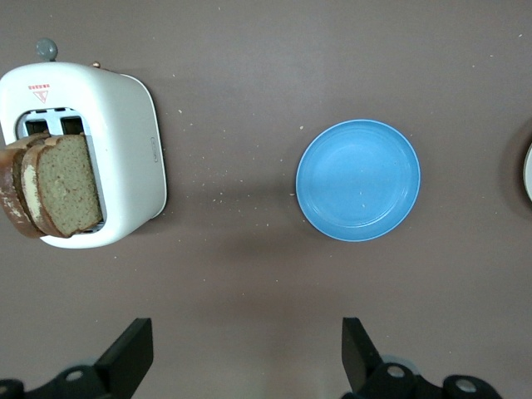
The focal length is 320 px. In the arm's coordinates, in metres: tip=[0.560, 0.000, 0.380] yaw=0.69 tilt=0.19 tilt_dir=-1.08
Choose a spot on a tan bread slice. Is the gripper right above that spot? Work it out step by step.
Tan bread slice: pixel (58, 176)
Where the gripper would land: (270, 177)
Gap right in the picture ≈ -0.217 m
Gap up in the picture ≈ 0.045 m
Picture right, in the arm's axes = (cos(yaw), sin(yaw)) = (cos(0.69), sin(0.69)) = (0.771, 0.637)
Picture up, in the arm's axes = (-sin(yaw), cos(yaw)) = (-0.637, 0.771)
Move = gap right · picture right + gap up · picture up = -0.217 · (0.771, 0.637) + 0.045 · (-0.637, 0.771) = (-0.196, -0.104) m
New position = tip + move = (0.560, 0.000) + (-0.196, -0.104) = (0.364, -0.104) m
Distance to move = √((-0.196)² + (-0.104)²) = 0.222 m
Lined up (within 0.02 m)? 0.222 ≥ 0.02, so no
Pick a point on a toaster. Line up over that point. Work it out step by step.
Toaster: pixel (60, 97)
Where the gripper would land: (270, 177)
Gap right in the picture ≈ -0.229 m
Gap up in the picture ≈ 0.127 m
Picture right, in the arm's axes = (cos(yaw), sin(yaw)) = (cos(0.69), sin(0.69)) = (0.771, 0.637)
Picture up, in the arm's axes = (-sin(yaw), cos(yaw)) = (-0.637, 0.771)
Move = gap right · picture right + gap up · picture up = -0.229 · (0.771, 0.637) + 0.127 · (-0.637, 0.771) = (-0.257, -0.048) m
New position = tip + move = (0.560, 0.000) + (-0.257, -0.048) = (0.303, -0.048) m
Distance to move = √((-0.257)² + (-0.048)²) = 0.261 m
Lined up before the move (within 0.02 m)? 0.261 ≥ 0.02, so no
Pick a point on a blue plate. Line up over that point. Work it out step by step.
Blue plate: pixel (359, 174)
Where the gripper would land: (270, 177)
Gap right in the picture ≈ 0.147 m
Gap up in the picture ≈ 0.002 m
Picture right, in the arm's axes = (cos(yaw), sin(yaw)) = (cos(0.69), sin(0.69)) = (0.771, 0.637)
Picture up, in the arm's axes = (-sin(yaw), cos(yaw)) = (-0.637, 0.771)
Move = gap right · picture right + gap up · picture up = 0.147 · (0.771, 0.637) + 0.002 · (-0.637, 0.771) = (0.112, 0.095) m
New position = tip + move = (0.560, 0.000) + (0.112, 0.095) = (0.672, 0.095) m
Distance to move = √(0.112² + 0.095²) = 0.147 m
Lined up before the move (within 0.02 m)? 0.147 ≥ 0.02, so no
